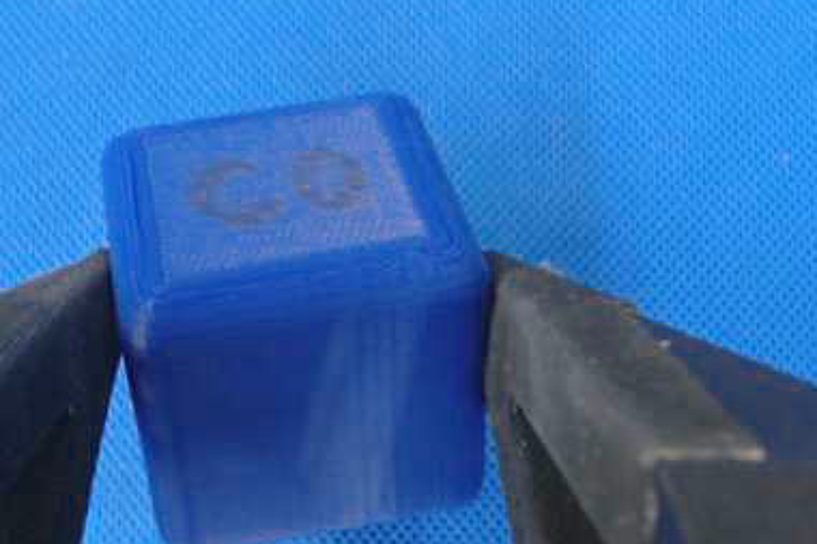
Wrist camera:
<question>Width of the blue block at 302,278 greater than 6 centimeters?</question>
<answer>No.</answer>
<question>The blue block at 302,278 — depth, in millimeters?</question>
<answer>133 millimeters.</answer>
